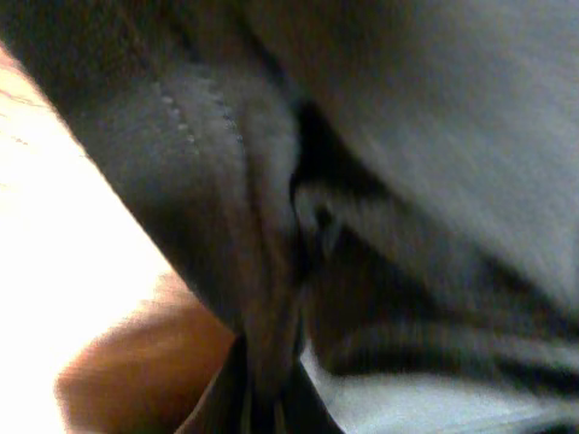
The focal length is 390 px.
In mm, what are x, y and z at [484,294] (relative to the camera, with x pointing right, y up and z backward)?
(69, -28, -144)

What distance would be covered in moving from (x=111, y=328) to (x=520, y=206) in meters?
0.134

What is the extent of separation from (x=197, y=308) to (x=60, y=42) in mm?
78

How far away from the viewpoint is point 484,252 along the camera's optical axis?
0.439ft

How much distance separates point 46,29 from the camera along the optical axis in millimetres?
73

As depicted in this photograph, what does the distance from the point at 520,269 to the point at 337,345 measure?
0.070m

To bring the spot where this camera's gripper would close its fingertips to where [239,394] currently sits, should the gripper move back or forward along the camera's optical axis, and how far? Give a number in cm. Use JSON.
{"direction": "back", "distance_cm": 2.9}

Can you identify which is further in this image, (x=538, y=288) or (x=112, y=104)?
(x=538, y=288)

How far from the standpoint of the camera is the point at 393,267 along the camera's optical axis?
12.8 cm

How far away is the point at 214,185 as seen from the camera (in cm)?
9.9

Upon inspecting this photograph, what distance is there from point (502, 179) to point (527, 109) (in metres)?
0.021

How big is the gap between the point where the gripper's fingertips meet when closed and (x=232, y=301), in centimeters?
2.1

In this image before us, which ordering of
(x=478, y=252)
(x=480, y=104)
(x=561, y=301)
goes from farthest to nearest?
1. (x=561, y=301)
2. (x=478, y=252)
3. (x=480, y=104)

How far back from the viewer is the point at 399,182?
11.3cm

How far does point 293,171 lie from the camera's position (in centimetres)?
10.3

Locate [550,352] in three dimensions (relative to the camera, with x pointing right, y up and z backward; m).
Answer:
(0.105, -0.055, -0.164)

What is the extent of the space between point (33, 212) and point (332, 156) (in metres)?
0.076

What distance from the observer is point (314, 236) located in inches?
4.51

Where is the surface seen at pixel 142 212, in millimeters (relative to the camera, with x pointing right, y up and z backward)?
(-38, 1, -98)

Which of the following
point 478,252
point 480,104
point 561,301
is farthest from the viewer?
point 561,301

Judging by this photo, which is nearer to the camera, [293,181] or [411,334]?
[293,181]

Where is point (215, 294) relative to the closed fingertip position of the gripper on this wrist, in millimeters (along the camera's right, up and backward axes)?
(-14, 12, -16)

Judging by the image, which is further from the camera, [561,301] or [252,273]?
[561,301]

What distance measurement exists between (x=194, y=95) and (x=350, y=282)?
73mm

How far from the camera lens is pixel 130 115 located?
8.7 centimetres

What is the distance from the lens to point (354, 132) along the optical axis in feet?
0.336

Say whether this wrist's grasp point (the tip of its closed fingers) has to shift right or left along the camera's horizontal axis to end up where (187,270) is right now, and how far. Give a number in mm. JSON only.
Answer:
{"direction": "left", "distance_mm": 21}
